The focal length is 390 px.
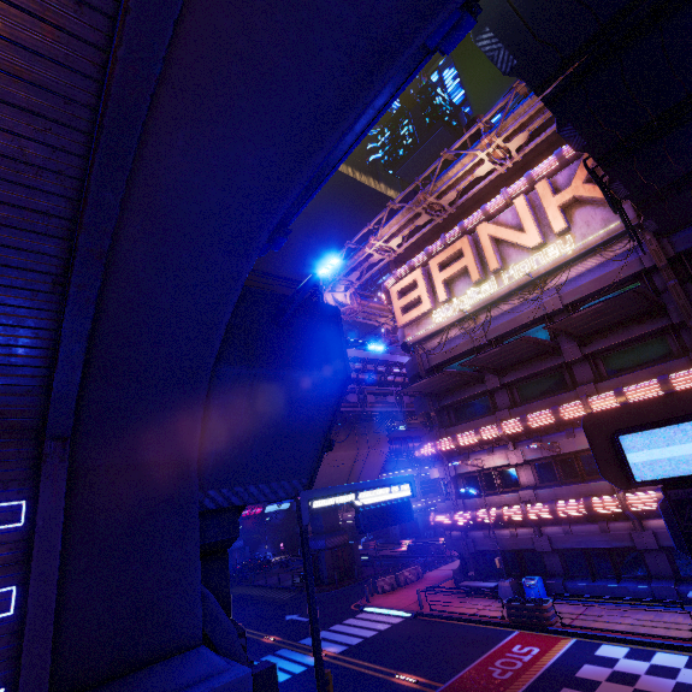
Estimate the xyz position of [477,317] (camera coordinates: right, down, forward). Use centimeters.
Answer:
(863, -185, 2494)

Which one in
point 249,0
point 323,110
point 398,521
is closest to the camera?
point 249,0

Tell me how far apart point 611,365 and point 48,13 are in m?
23.5

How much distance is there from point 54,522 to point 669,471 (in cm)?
959

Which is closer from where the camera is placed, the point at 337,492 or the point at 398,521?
the point at 337,492

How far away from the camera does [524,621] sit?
17.2m

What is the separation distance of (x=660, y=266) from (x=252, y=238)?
64.5ft

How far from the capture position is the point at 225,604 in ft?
38.7

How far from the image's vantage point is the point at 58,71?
13.7ft

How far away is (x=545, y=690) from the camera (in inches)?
482

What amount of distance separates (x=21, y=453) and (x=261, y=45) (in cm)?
809

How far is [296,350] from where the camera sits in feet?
40.1

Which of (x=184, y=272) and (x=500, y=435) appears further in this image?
(x=500, y=435)

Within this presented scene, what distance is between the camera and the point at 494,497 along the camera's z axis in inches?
915

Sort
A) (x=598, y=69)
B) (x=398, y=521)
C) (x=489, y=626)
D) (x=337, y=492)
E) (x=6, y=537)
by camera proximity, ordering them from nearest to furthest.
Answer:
1. (x=6, y=537)
2. (x=598, y=69)
3. (x=337, y=492)
4. (x=398, y=521)
5. (x=489, y=626)

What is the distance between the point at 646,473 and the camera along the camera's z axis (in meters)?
4.02

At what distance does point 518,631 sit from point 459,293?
1874cm

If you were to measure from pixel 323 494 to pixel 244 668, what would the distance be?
5.16 metres

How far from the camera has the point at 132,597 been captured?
7706 millimetres

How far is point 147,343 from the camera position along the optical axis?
8.21 metres

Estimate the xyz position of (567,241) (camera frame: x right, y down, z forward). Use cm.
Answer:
(1202, -563, 2051)

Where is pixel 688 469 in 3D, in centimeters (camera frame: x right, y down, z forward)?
(349, 127, 376)

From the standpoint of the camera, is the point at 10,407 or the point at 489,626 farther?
the point at 489,626
